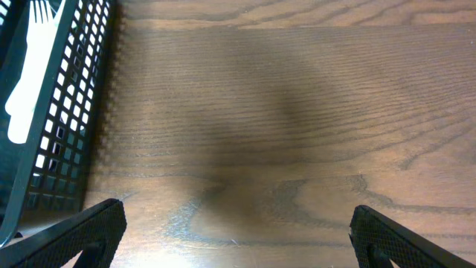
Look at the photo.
forward distance from the gripper tips along the gripper's pointing direction to the black basket at pixel (45, 163) ... 7.3 cm.
the black basket at pixel (45, 163) side relative to gripper (left/right) ... Left.
